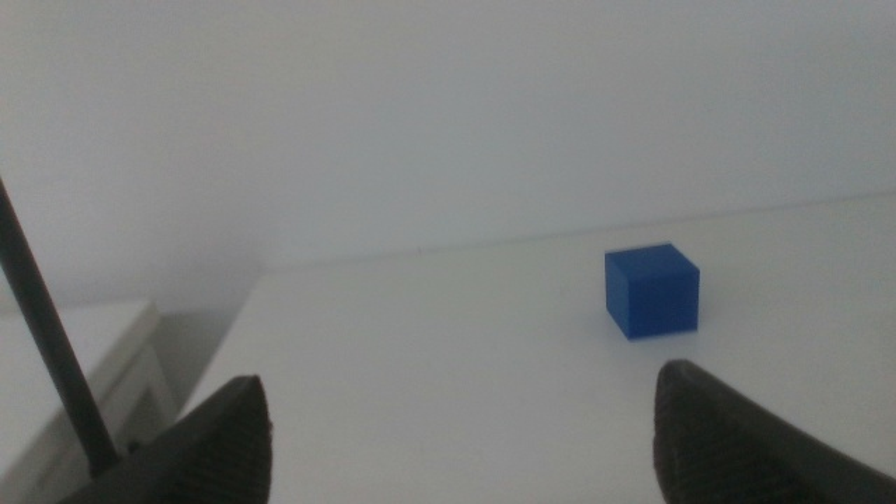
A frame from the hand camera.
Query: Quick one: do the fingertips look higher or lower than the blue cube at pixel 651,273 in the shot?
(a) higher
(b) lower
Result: (b) lower
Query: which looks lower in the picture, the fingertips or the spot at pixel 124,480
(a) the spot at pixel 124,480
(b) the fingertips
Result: (a) the spot at pixel 124,480
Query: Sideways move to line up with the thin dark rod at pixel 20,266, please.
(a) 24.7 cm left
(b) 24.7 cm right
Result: (a) 24.7 cm left
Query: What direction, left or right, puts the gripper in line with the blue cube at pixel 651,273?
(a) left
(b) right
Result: (b) right
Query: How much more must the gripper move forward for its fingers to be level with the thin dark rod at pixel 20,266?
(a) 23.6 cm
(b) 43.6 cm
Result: (a) 23.6 cm
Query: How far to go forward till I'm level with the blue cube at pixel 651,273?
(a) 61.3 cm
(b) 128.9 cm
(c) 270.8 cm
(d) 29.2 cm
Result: (d) 29.2 cm
